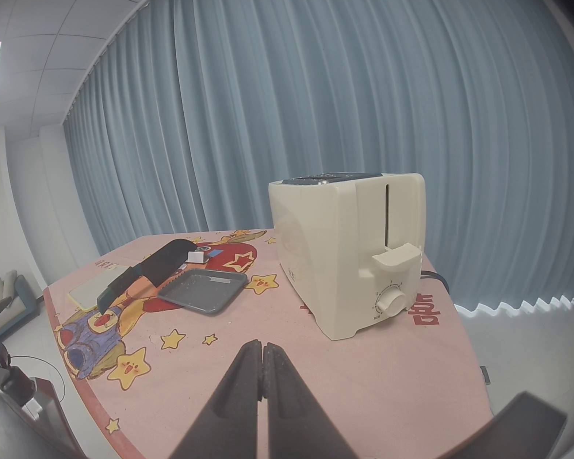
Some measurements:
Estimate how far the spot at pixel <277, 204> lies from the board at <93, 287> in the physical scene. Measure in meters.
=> roughly 0.558 meters
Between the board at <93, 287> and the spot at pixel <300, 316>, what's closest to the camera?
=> the spot at pixel <300, 316>
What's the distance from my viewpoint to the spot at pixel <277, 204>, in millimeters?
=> roughly 279 millimeters
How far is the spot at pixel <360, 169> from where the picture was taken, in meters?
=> roughly 0.905 meters
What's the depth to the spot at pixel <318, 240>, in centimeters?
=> roughly 17.7 centimeters
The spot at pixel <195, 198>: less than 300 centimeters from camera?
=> yes
